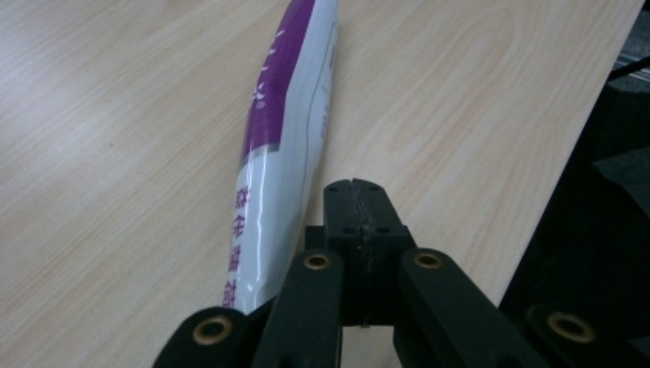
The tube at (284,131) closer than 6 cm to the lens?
No.
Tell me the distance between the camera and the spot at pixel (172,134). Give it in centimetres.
17 cm.
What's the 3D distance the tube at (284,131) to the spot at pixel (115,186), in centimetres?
9 cm.
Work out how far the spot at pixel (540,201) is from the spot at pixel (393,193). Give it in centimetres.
6 cm.
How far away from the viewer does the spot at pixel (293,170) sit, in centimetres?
12 cm.
